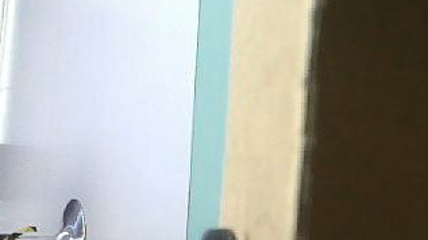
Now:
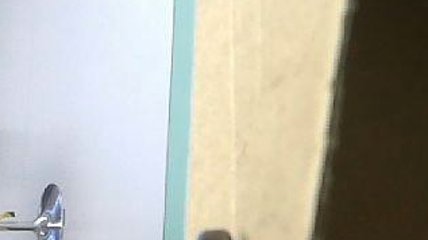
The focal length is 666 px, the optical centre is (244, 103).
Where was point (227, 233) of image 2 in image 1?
moved
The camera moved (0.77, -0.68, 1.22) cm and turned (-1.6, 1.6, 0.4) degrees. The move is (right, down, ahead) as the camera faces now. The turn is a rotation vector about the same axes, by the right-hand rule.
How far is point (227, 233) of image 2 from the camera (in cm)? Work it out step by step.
Same point in image 1: it moved, so can't triangulate
Estimated depth ≈ 11.3 cm
